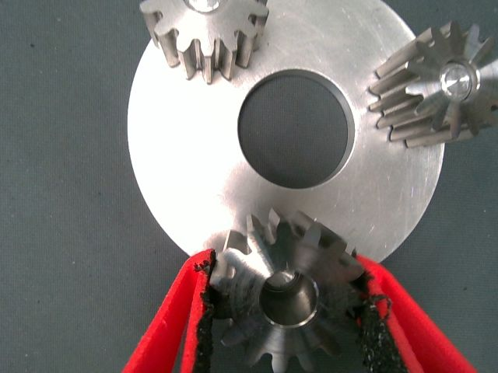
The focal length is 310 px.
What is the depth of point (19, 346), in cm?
12.4
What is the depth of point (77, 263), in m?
0.125
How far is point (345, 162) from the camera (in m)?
0.134
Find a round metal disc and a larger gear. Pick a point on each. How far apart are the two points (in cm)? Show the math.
Round metal disc: pixel (199, 184), depth ≈ 12.6 cm
Larger gear: pixel (282, 277), depth ≈ 8.5 cm
Offset across the image ≈ 4.1 cm
Depth offset = 12.6 − 8.5 = 4.1 cm
Total distance = √(offset across the image² + depth offset²) = √(4.1² + 4.1²) = 5.8 cm
